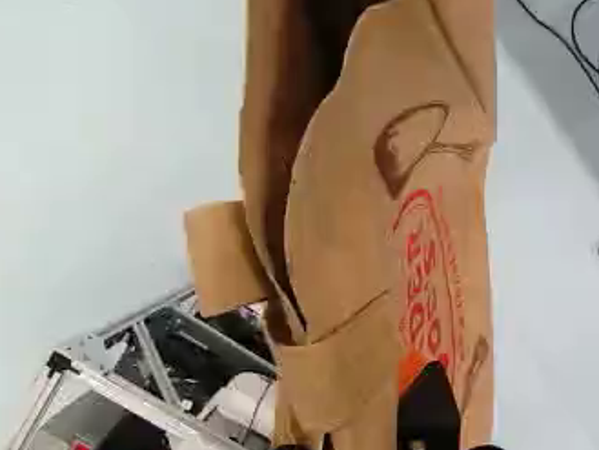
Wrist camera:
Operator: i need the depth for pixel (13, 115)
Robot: 114.8 cm
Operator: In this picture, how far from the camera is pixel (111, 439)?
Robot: 66.3 cm
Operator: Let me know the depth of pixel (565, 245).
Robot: 95.3 cm
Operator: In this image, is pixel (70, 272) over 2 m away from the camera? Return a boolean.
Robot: False
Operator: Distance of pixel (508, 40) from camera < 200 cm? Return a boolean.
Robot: True
